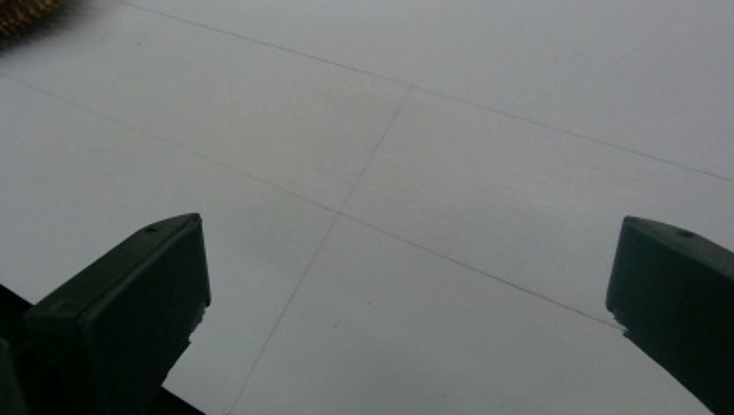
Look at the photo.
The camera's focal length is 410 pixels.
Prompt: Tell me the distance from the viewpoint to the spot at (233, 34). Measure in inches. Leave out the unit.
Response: 11.2

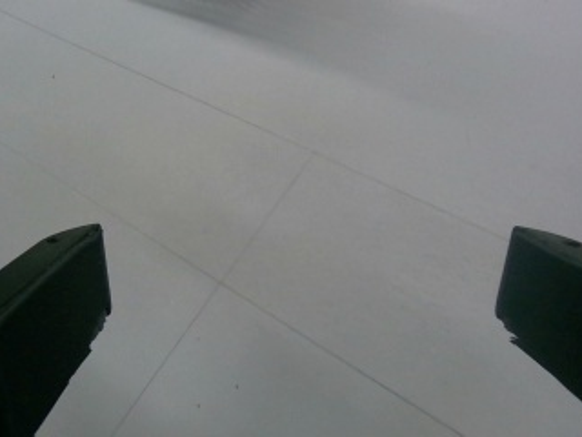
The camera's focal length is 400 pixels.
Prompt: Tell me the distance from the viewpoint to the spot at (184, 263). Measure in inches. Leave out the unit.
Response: 8.1

